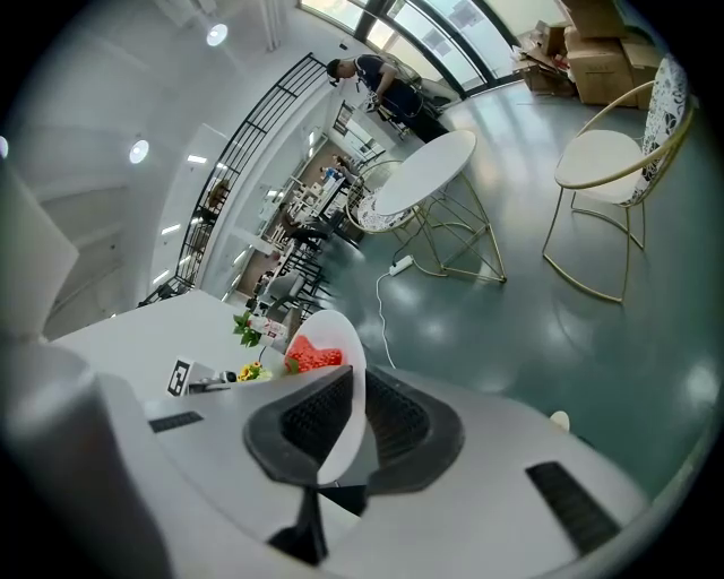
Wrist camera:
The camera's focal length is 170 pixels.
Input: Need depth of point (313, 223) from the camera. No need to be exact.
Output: 2.3m
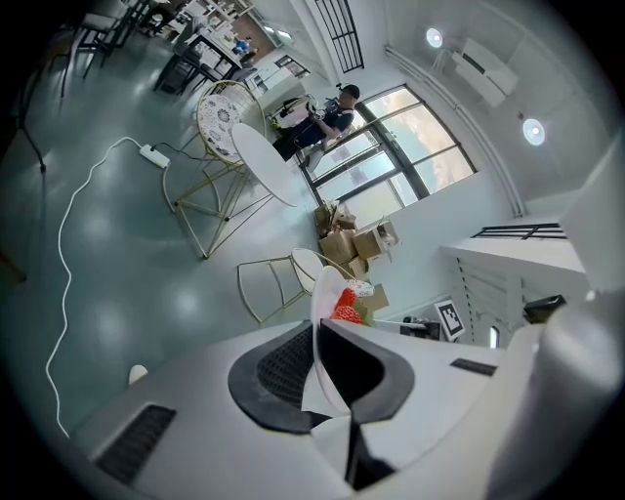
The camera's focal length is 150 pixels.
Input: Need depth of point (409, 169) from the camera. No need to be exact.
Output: 3.2m
